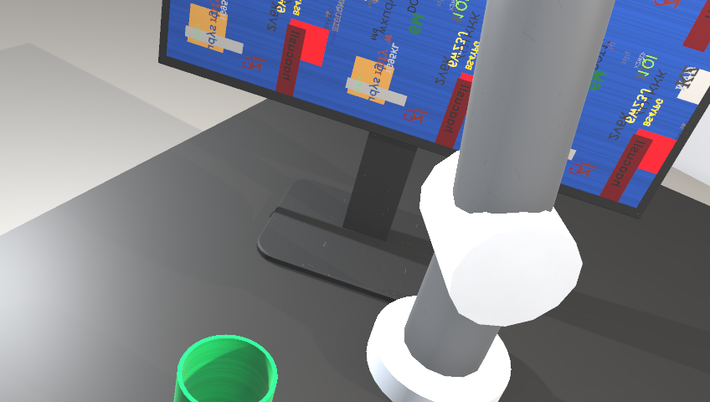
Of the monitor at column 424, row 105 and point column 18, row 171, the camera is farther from point column 18, row 171.
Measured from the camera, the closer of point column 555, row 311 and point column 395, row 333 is point column 395, row 333.
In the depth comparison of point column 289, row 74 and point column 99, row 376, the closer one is point column 99, row 376.
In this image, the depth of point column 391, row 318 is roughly 62.4 cm.
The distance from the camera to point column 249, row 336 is 61.0 cm.
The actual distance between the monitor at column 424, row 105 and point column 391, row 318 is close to 21.7 cm.
